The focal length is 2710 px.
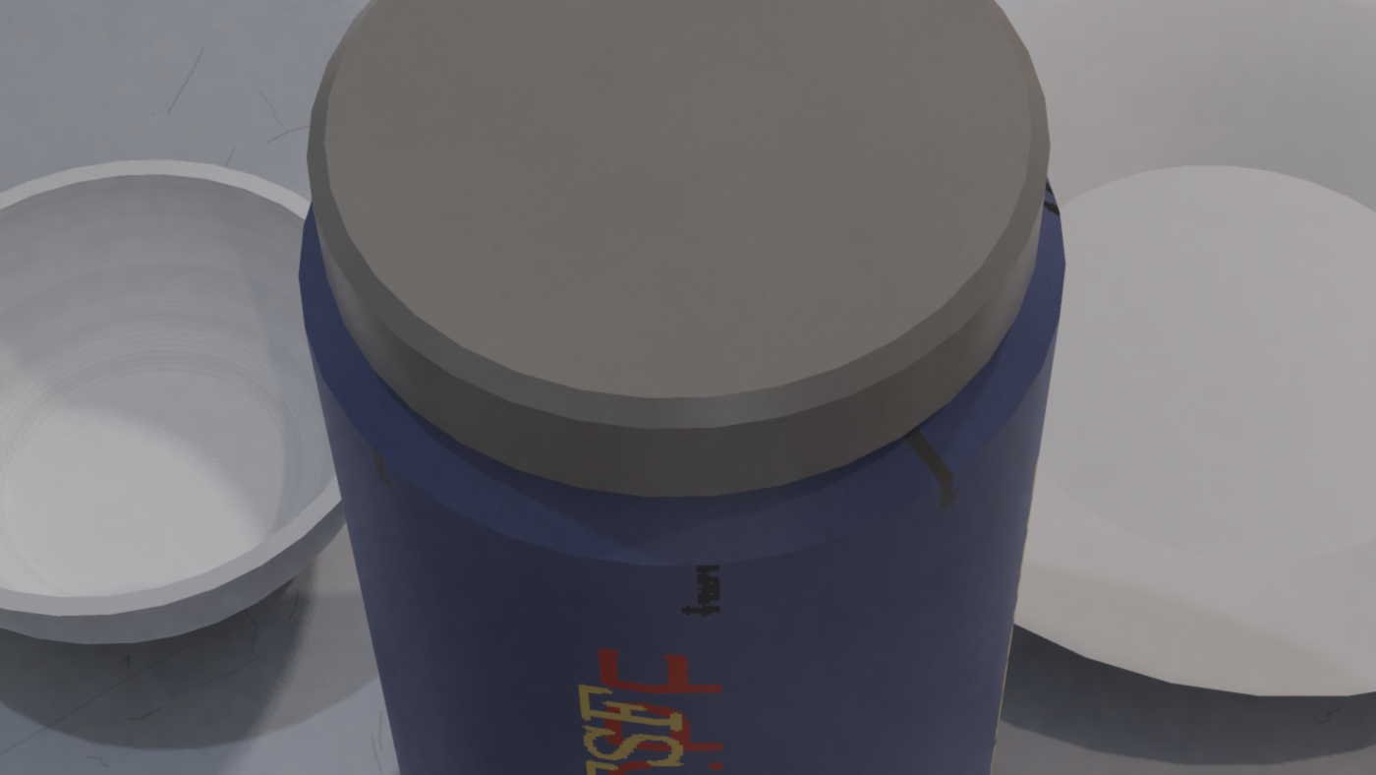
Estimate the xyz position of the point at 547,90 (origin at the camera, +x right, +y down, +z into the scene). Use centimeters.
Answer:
(-1.4, -2.9, 26.8)

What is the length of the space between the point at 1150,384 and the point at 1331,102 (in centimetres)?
6.3

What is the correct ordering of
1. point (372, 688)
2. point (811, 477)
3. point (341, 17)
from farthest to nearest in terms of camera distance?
point (341, 17), point (372, 688), point (811, 477)

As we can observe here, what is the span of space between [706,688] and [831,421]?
0.133 ft

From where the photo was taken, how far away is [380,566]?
290 millimetres

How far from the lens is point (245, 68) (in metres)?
0.471

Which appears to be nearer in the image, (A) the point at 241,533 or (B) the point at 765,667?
(B) the point at 765,667

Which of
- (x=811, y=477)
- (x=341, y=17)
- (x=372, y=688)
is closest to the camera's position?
(x=811, y=477)

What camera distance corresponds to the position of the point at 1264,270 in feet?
1.428

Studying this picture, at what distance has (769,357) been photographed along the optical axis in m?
0.248

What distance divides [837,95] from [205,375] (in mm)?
185

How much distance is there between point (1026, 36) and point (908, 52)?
0.184 meters

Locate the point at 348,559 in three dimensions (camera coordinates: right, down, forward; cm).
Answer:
(-5.1, 2.6, 41.0)

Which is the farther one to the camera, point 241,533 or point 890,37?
point 241,533

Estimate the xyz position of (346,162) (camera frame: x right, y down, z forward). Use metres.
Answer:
(-0.033, -0.022, 0.263)

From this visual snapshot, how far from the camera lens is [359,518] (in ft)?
0.948

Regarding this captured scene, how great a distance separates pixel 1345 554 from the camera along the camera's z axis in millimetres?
402

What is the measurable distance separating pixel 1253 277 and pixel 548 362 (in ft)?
0.701

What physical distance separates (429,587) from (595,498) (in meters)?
0.030

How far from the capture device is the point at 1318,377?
1.386ft

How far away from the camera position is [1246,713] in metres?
0.392

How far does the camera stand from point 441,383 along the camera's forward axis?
253 mm
